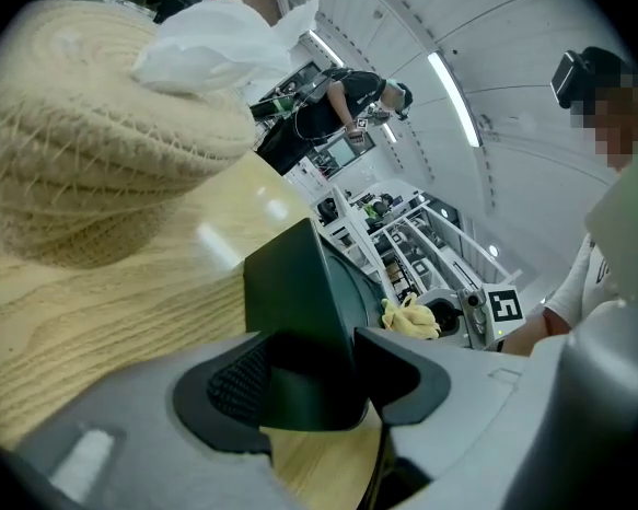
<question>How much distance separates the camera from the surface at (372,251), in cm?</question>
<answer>132.4 cm</answer>
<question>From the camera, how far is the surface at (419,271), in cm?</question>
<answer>201.8 cm</answer>
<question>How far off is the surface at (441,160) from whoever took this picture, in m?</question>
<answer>2.884 m</answer>
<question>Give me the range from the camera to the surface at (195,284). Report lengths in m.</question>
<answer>0.105 m</answer>
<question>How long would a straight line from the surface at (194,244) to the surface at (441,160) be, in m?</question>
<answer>4.442 m</answer>
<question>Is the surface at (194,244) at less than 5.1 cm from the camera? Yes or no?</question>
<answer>no</answer>
